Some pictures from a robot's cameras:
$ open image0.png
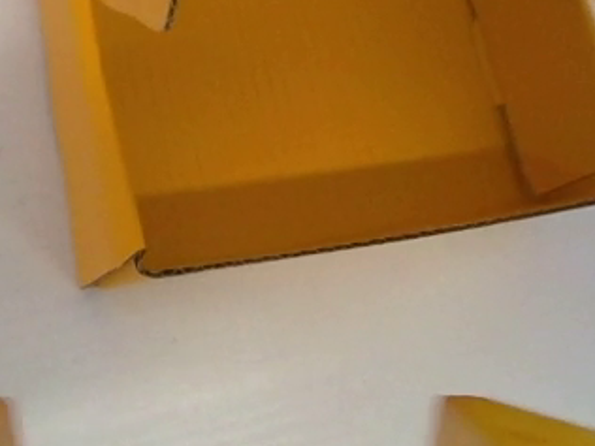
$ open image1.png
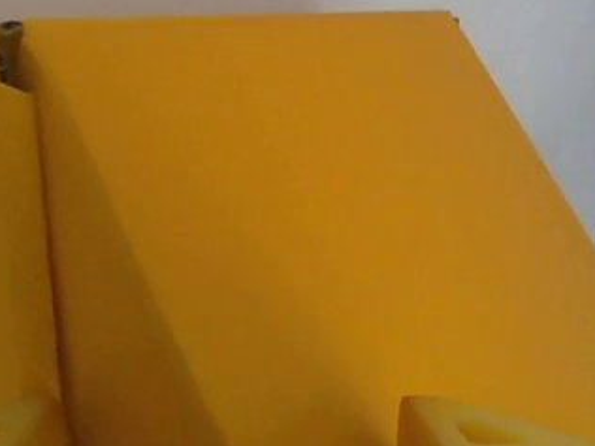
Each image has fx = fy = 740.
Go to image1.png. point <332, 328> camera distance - 10.6 cm
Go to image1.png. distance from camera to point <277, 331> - 9.9 cm
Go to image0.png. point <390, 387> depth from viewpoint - 22.1 cm
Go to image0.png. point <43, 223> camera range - 18.8 cm
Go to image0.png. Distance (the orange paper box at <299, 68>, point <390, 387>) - 9.9 cm
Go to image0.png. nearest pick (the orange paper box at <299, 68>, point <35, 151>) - Point <35, 151>
